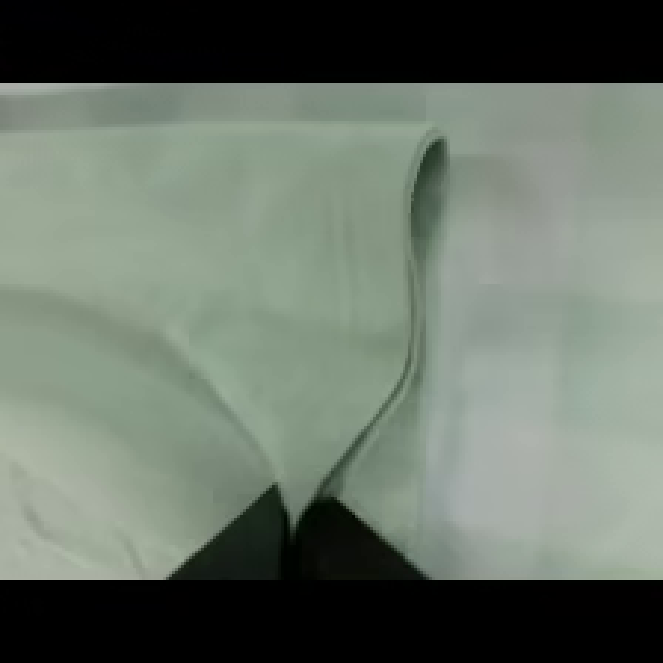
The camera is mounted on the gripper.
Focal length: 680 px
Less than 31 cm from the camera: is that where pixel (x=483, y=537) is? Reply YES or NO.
YES.
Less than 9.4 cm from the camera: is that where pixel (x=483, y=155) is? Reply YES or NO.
NO.
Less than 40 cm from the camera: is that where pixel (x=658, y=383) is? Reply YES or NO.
YES.
